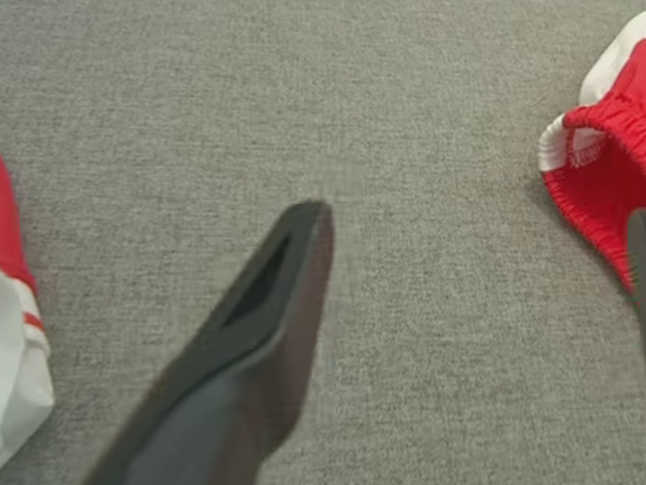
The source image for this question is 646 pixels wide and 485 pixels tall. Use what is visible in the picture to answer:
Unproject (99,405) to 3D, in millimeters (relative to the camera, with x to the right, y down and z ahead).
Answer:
(-52, 38, 189)

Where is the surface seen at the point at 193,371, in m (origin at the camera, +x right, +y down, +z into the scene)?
(-0.013, 0.013, 0.082)

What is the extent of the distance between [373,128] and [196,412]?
196 mm

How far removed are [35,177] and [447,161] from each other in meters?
0.129

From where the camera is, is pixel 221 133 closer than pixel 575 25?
Yes

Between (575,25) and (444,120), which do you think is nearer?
(444,120)

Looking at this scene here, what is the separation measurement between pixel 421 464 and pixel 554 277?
0.075 m

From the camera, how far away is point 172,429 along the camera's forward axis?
0.076m

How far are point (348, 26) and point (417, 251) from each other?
128 mm

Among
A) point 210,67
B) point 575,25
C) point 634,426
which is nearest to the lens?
point 634,426

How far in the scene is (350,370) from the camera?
0.198 metres

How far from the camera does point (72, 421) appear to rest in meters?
0.186

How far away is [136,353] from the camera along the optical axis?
0.650 ft

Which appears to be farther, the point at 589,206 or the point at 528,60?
the point at 528,60

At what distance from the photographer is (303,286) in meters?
0.095

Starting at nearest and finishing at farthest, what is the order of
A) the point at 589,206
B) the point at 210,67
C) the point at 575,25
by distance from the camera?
1. the point at 589,206
2. the point at 210,67
3. the point at 575,25

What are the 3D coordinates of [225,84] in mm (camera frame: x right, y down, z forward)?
(-35, -57, 274)

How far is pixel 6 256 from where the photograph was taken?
19.7 cm

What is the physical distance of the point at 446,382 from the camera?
197 millimetres

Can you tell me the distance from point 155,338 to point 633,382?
130 mm

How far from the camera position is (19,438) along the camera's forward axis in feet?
0.573

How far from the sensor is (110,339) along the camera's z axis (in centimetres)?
20.0

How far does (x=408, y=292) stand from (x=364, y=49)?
126 millimetres
